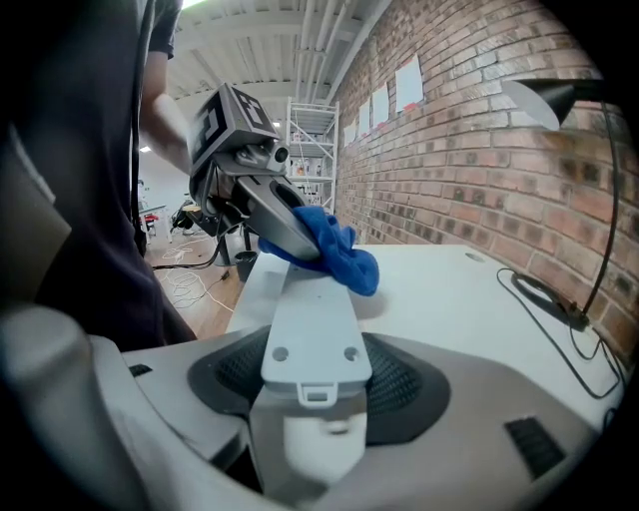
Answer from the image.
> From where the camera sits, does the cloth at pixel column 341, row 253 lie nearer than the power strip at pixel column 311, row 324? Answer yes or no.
no
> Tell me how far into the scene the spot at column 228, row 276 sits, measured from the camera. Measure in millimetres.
1443 mm.
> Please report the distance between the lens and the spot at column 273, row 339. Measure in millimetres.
Roughly 79 mm.
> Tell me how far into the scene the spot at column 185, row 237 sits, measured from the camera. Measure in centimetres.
I'd estimate 258.3 cm.
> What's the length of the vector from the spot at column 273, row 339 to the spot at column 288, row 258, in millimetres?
Around 84 mm, point to point.
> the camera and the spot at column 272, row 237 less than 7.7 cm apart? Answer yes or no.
no
